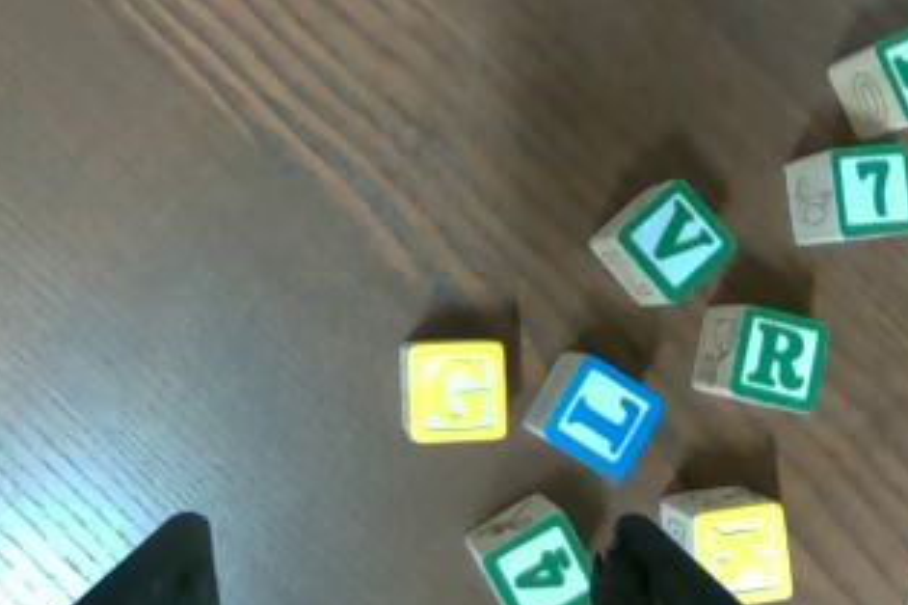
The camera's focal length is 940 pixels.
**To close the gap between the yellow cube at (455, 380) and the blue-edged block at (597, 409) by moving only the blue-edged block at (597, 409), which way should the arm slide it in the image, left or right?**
left

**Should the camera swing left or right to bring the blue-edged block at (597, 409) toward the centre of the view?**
right

